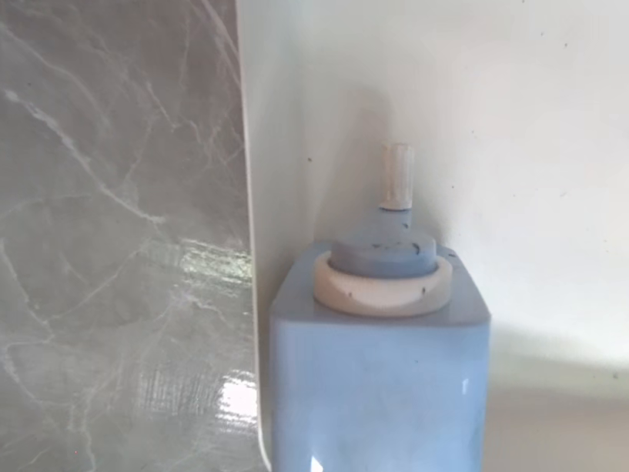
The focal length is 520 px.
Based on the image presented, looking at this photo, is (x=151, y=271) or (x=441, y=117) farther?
(x=151, y=271)

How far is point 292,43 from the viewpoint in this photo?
177mm

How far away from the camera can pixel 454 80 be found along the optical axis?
174 mm

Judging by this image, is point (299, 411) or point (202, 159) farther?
point (202, 159)

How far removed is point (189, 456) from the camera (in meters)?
0.215

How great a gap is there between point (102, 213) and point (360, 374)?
0.122 m

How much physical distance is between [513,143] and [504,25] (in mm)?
36

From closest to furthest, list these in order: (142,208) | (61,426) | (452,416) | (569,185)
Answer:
(452,416) → (569,185) → (142,208) → (61,426)

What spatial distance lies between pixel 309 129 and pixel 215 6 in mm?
46

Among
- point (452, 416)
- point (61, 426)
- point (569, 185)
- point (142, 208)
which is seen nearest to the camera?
point (452, 416)

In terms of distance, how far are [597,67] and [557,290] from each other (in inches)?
2.97

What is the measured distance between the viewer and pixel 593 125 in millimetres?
171

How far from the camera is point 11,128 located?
195mm

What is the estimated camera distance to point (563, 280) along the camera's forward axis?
0.601ft

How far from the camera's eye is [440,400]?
0.375ft

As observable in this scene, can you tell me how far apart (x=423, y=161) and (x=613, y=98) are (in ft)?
0.226

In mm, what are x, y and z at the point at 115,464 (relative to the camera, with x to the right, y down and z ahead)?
(-78, 87, 219)

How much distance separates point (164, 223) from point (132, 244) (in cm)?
1.4

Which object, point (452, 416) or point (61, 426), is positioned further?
point (61, 426)

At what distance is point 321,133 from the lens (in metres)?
0.182

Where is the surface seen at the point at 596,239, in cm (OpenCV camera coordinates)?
(10.5, 0.1, 17.9)

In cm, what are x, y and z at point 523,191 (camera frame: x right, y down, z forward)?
(7.6, -1.5, 17.8)

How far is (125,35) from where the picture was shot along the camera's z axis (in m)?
0.184
